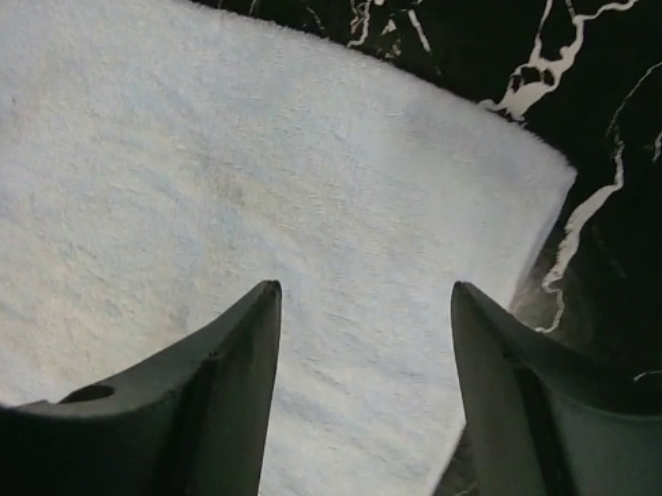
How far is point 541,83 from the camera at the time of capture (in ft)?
0.623

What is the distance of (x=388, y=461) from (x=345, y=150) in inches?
6.08

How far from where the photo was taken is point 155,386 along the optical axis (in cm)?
8.0

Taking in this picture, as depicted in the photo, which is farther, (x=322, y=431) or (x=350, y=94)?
(x=322, y=431)

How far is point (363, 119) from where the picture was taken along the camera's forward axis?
8.82 inches

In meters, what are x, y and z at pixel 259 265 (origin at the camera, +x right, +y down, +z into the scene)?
(-0.035, 0.008, 0.269)

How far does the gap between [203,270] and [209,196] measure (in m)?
0.040

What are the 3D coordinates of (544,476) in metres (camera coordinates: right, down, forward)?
(0.029, 0.031, 0.071)

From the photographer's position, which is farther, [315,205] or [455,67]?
[315,205]

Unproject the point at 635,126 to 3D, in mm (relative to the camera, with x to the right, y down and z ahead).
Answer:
(109, -43, 180)

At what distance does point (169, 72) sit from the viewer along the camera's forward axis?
26.1 centimetres

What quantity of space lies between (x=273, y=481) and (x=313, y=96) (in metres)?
0.212

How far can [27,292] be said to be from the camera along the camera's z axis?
35.5 centimetres

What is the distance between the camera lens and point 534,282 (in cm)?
21.1

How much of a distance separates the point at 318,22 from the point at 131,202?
144 millimetres

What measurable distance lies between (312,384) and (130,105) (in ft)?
0.559

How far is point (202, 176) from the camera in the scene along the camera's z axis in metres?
0.269

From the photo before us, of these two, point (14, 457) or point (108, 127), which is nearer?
point (14, 457)

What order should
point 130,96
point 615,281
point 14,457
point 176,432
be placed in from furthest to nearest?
point 130,96
point 615,281
point 176,432
point 14,457

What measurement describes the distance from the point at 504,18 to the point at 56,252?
0.930 ft

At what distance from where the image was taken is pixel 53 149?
30.9cm

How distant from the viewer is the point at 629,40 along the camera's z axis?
0.173 meters

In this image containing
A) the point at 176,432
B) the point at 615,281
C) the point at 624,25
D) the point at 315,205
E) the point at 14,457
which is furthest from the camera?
the point at 315,205
